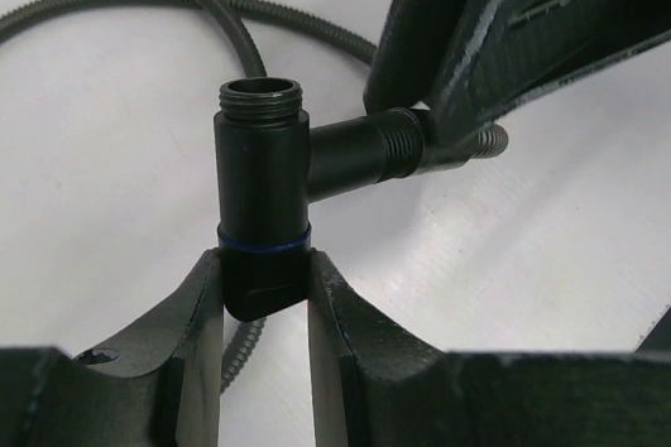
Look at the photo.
What's the biggest dimension of the black cylindrical end fitting located at column 262, row 121 in metres? -> 0.060
I'm about to grab the black cylindrical end fitting located at column 262, row 121. How wide is it in metres? -> 0.022
Where along the depth axis is the black cylindrical end fitting located at column 262, row 121, counting from the camera in metres? -> 0.111
